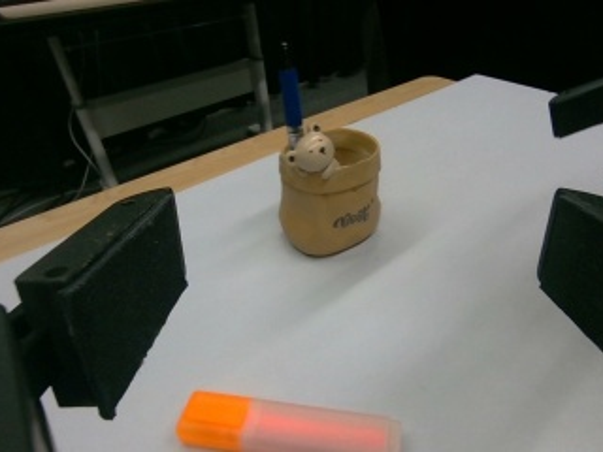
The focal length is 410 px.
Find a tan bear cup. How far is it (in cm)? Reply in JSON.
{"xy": [330, 208], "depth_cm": 30.4}
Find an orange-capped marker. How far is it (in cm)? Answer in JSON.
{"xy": [230, 422], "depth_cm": 20.9}
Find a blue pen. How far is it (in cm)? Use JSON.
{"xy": [289, 74], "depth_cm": 25.9}
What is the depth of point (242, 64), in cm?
183.9
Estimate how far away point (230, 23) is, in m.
2.107
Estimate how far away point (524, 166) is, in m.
0.436
